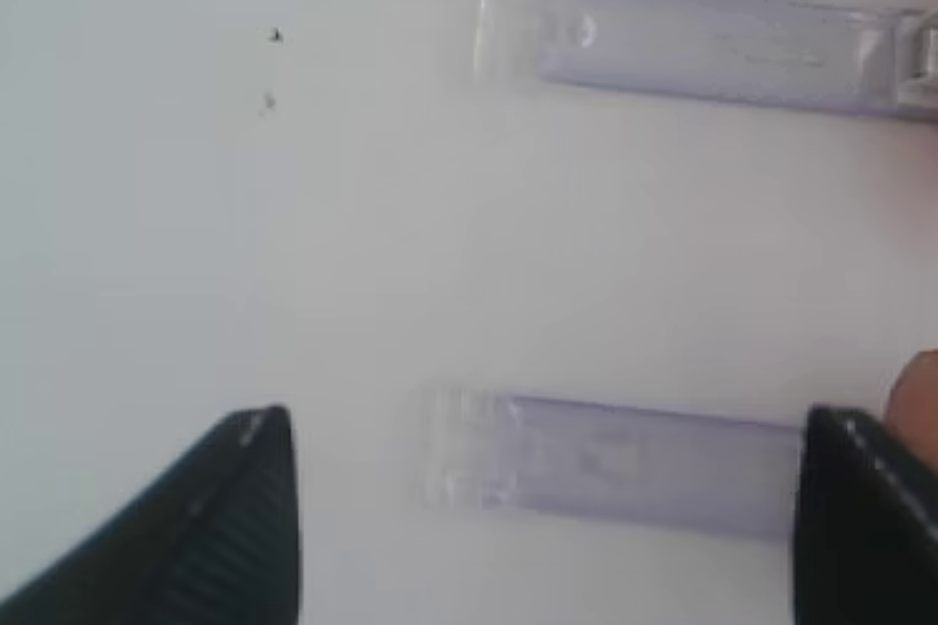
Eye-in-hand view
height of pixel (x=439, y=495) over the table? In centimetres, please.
approximately 0.0 cm
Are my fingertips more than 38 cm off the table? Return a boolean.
false
